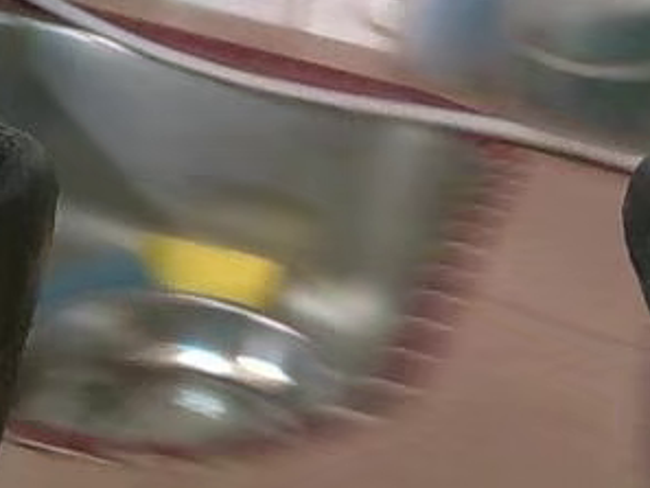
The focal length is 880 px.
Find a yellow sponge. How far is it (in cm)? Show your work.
Location: (204, 270)
Endpoints: (142, 256), (279, 286)
Size in pixels = sqrt((279 - 142)^2 + (286 - 256)^2) = 140 px
Physical size ≈ 8.3 cm
Depth = focal length * physical size / size in pixels = 880 * 8.3 / 140 = 52.2 cm
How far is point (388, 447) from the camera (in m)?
0.205
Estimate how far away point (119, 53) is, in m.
0.526
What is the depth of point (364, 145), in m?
0.468
